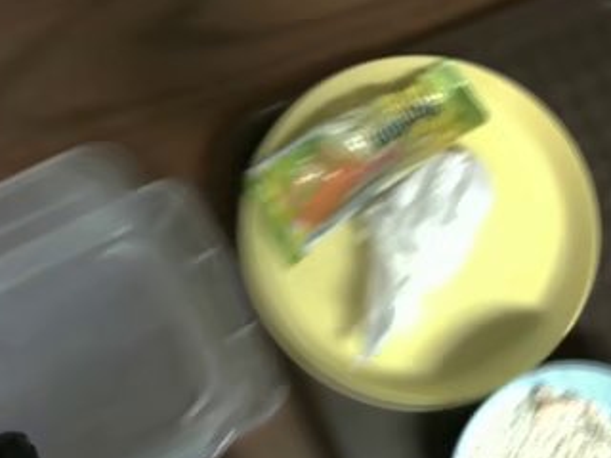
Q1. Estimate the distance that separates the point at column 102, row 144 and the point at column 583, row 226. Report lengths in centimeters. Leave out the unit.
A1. 26.9

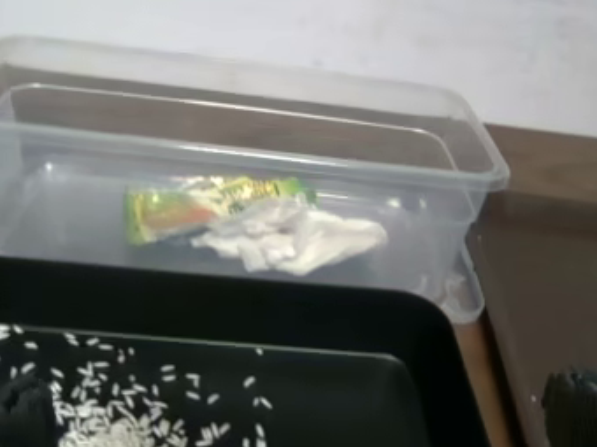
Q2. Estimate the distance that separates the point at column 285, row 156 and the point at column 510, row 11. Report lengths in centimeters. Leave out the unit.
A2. 38.3

